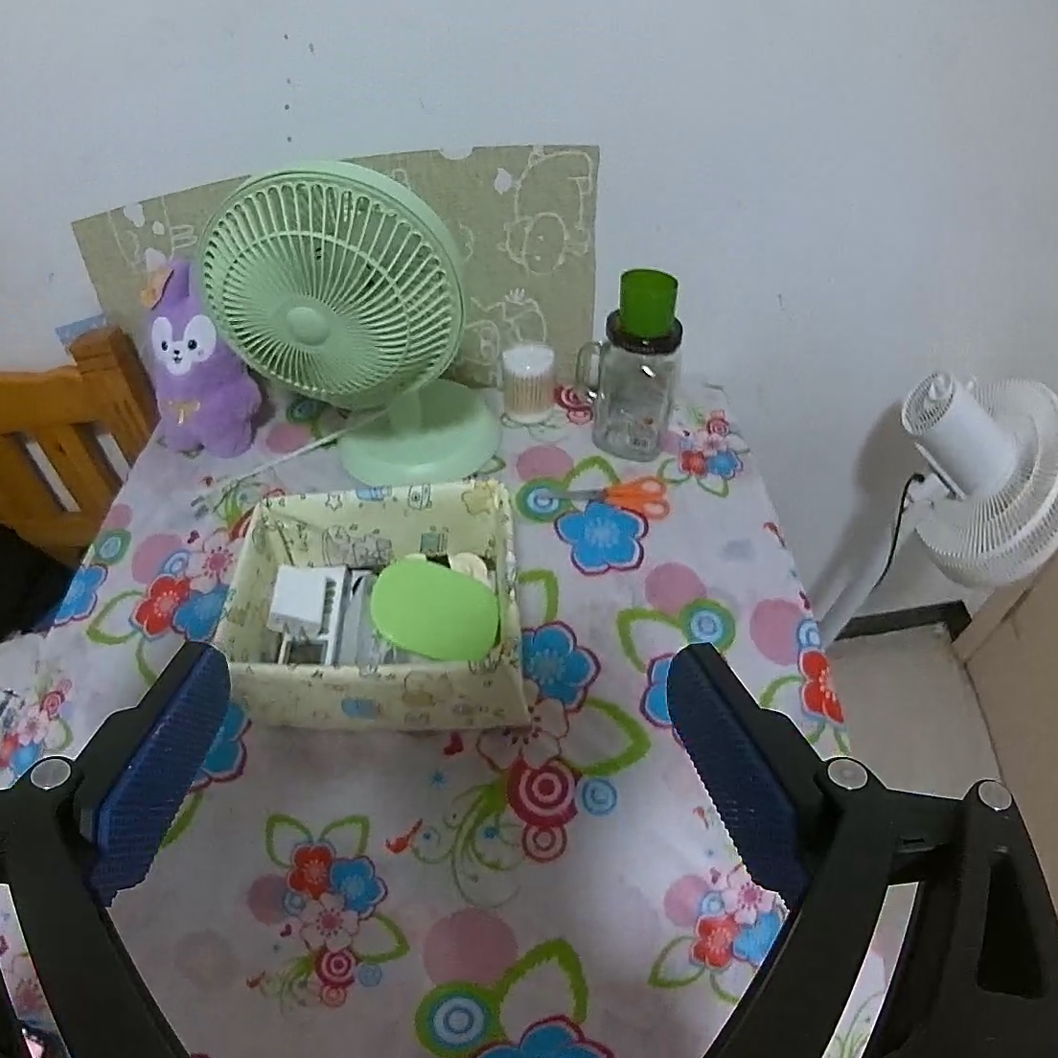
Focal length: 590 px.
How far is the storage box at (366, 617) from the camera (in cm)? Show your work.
Real size: about 17.5 cm
Edge pixels: (358, 489), (374, 728)
Size in the image = sqrt((374 - 358)^2 + (728 - 489)^2) = 240 px
Distance from the camera = focal length * real size / size in the image = 590 * 17.5 / 240 = 43.0 cm
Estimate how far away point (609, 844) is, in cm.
32.3
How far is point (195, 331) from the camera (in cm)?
57.3
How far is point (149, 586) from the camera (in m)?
0.517
